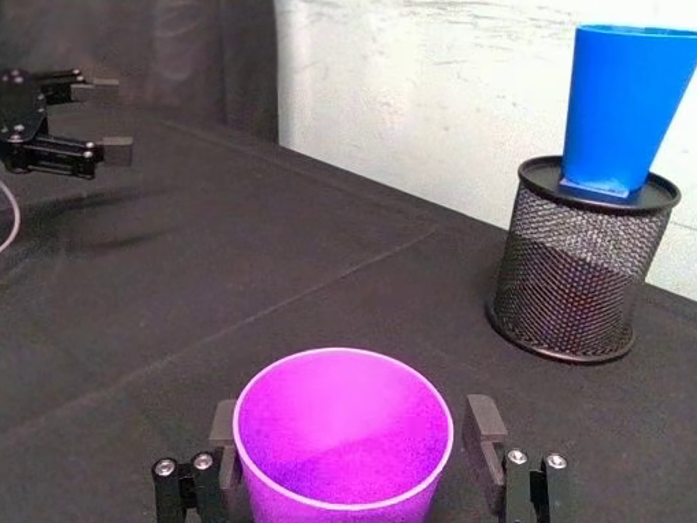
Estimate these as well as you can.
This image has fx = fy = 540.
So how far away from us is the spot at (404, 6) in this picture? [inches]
31.4 inches.
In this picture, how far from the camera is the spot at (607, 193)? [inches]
11.8 inches.
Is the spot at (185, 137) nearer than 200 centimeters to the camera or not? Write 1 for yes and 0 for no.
1
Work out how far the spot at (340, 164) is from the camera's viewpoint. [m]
1.018 meters.
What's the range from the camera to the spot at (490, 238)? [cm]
45.6 centimeters.
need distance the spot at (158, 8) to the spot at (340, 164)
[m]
0.410 meters.
